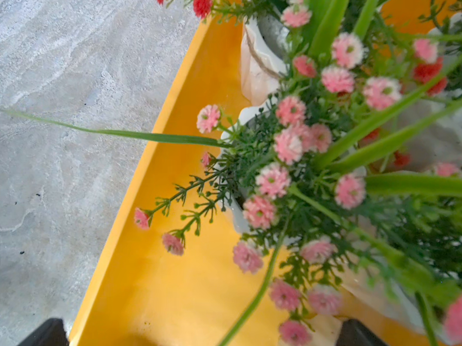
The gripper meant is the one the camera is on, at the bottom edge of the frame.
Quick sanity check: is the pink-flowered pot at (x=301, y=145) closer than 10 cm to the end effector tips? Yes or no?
Yes.
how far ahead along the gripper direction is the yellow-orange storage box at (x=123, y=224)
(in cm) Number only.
9.6
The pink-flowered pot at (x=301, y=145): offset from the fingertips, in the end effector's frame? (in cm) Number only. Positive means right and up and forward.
[3.2, 5.0, 3.1]
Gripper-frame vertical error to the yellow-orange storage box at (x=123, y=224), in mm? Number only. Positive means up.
-30
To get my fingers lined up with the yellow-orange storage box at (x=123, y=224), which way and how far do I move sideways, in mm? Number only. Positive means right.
-57
